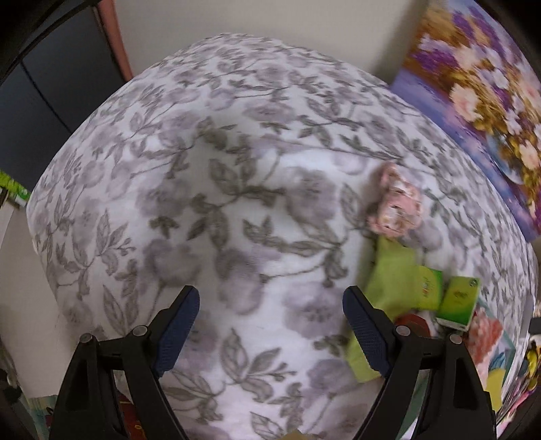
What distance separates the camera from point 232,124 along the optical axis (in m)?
0.25

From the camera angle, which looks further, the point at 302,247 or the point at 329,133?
the point at 329,133

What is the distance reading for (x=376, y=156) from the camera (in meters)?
0.24

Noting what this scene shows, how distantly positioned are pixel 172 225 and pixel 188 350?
0.13 metres

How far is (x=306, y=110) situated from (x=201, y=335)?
313 millimetres

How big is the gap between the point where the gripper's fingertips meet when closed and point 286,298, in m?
0.06

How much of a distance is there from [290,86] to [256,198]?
223mm

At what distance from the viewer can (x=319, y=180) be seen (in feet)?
0.73

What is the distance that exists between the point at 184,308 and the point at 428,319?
255 mm

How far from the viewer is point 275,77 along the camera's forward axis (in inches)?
11.39

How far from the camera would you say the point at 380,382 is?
157mm

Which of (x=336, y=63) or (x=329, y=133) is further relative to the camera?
(x=336, y=63)

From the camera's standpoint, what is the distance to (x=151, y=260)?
189mm

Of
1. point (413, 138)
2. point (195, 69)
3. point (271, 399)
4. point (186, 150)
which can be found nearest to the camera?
point (271, 399)

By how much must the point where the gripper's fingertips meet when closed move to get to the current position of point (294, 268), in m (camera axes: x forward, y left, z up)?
(0.063, -0.024, 0.001)

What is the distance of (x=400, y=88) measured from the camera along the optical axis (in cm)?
28.6

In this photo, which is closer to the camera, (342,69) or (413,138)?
(413,138)

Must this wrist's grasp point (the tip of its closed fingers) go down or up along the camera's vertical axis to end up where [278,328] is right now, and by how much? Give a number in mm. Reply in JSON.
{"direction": "down", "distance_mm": 53}

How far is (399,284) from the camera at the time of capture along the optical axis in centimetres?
16.3

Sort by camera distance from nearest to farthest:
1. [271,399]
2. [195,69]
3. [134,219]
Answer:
[271,399] < [134,219] < [195,69]

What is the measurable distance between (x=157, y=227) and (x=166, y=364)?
0.17 m

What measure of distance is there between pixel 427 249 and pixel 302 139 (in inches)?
8.37

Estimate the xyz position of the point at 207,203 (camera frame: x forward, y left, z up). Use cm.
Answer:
(21.0, 6.5, 3.0)

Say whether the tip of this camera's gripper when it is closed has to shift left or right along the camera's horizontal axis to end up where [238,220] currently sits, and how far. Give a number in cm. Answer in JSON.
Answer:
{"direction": "left", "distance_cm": 3.1}

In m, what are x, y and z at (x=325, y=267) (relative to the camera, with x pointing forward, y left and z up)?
(0.195, -0.054, -0.034)

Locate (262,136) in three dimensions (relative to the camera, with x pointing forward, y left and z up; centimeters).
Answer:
(24.1, 0.8, 12.0)

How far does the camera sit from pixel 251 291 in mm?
186
